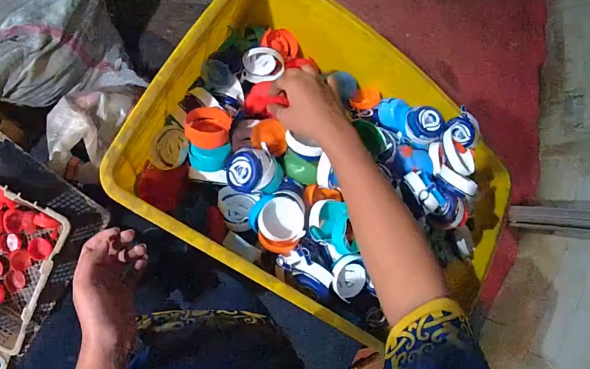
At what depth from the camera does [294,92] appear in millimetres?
488

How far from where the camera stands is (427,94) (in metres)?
0.604

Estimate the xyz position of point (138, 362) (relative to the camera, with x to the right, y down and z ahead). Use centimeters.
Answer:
(-17.3, 20.3, 34.8)

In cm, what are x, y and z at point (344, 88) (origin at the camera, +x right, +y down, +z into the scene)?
(9.5, -17.4, 64.0)

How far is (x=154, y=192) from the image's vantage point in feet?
1.815

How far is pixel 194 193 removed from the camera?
0.560 m

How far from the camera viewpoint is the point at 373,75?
640mm

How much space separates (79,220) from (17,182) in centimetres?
19.8

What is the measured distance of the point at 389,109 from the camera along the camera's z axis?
62.7 cm

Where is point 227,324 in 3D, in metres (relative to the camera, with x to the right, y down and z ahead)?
(-0.103, 0.220, 0.535)

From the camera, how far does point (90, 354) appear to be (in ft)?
0.976

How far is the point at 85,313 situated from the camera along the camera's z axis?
0.998 ft

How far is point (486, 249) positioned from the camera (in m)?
0.599
